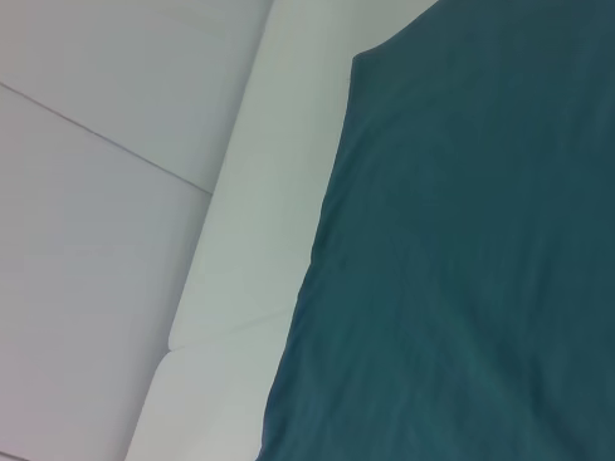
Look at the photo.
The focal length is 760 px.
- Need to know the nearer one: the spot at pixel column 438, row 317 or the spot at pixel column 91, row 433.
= spot at pixel column 438, row 317
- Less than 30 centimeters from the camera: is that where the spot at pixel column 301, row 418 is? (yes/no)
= no
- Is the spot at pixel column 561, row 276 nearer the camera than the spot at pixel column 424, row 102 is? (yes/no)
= yes
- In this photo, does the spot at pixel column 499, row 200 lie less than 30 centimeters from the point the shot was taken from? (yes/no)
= no
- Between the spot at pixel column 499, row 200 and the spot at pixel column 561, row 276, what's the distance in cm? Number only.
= 8.7
